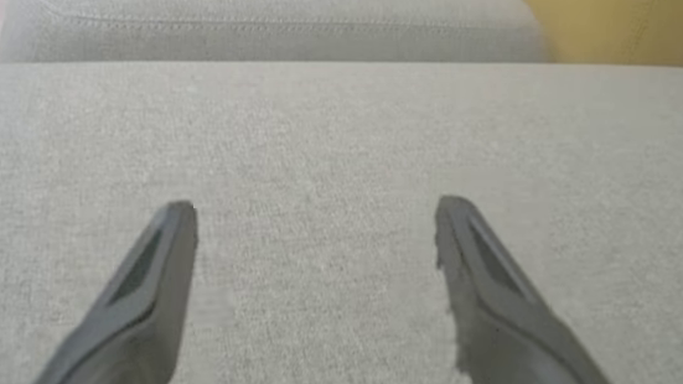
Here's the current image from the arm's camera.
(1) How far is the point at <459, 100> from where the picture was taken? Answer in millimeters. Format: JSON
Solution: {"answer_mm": 378}
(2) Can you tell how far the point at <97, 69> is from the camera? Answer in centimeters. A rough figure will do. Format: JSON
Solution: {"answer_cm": 36}
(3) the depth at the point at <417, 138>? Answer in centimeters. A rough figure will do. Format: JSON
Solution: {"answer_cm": 33}
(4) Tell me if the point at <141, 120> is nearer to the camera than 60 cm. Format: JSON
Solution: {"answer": true}
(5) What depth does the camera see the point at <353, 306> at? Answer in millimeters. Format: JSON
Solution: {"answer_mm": 222}
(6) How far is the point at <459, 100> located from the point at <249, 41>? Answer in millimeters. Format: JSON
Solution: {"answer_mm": 242}
